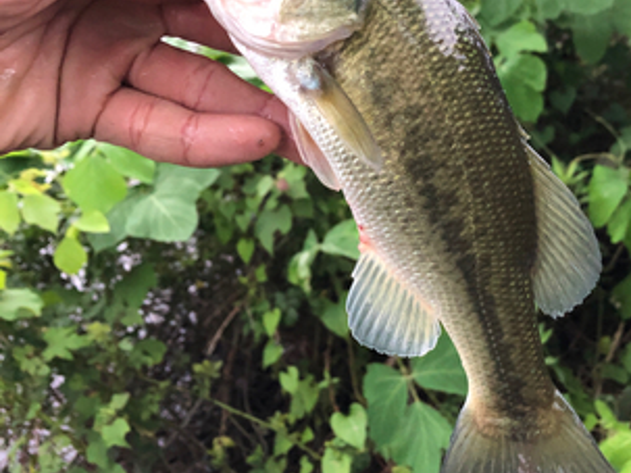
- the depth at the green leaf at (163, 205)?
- 14.5 inches
